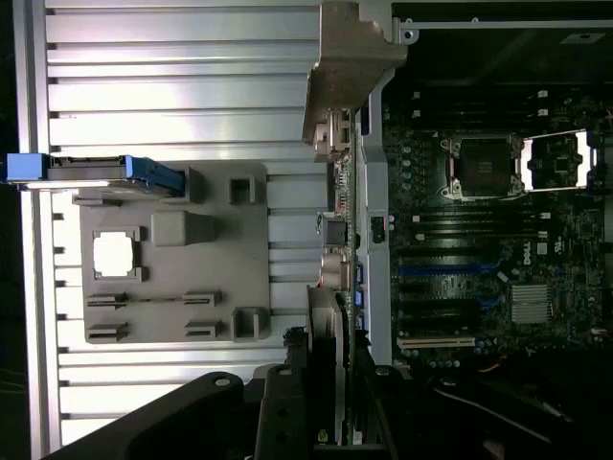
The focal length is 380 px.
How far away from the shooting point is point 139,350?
17.68 inches

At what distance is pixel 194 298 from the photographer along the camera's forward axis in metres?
0.417

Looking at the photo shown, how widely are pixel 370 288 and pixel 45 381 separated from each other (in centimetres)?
42.1

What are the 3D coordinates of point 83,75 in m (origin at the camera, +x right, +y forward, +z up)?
(-0.263, 0.442, 0.189)

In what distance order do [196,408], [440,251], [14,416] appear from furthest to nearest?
[14,416] > [440,251] > [196,408]

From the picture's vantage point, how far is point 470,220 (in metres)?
0.429

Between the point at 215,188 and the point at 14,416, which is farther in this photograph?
the point at 14,416

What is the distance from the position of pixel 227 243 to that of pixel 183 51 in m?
0.233

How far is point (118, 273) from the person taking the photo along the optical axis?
16.68 inches

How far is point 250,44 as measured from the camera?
0.440m

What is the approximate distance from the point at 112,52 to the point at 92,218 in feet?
0.651

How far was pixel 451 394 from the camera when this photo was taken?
9.7cm

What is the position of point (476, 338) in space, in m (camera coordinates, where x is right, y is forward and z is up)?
(0.198, 0.433, -0.120)

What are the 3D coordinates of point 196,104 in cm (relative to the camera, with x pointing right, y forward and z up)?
(-12.8, 44.3, 15.3)

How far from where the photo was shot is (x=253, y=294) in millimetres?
444

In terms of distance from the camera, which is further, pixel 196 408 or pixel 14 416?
pixel 14 416

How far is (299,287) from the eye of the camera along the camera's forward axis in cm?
44.8

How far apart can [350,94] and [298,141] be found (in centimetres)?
32.1

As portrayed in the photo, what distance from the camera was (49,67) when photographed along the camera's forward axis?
0.441m

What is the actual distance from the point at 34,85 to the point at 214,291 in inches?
12.81

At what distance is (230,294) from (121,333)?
0.130 m

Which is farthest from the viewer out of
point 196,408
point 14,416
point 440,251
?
point 14,416

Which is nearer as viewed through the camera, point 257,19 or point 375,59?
point 375,59
